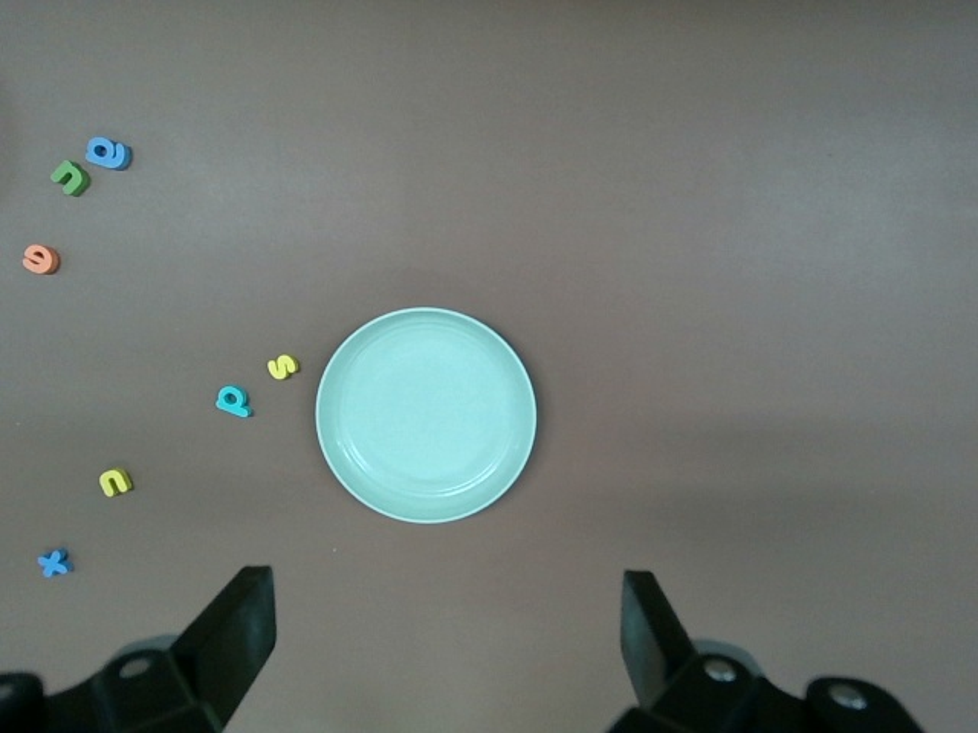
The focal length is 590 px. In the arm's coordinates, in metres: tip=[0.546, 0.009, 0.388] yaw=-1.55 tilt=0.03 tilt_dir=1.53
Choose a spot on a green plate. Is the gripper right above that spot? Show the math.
Green plate: pixel (428, 416)
Where the gripper would land: (488, 385)
Gap right in the image ≈ -0.056 m
Gap up in the image ≈ -0.029 m
Image right, in the arm's axes = (cos(yaw), sin(yaw)) = (cos(-1.55), sin(-1.55)) = (0.021, -1.000)
Image up, in the arm's axes = (-sin(yaw), cos(yaw)) = (1.000, 0.021)
Move = gap right × image right + gap up × image up = -0.056 × (0.021, -1.000) + (-0.029) × (1.000, 0.021) = (-0.030, 0.055) m
New position = tip + move = (0.546, 0.009) + (-0.030, 0.055) = (0.516, 0.064) m
Length of the move = √((-0.030)² + 0.055²) = 0.063 m
Lined up (within 0.02 m)? 0.063 ≥ 0.02, so no
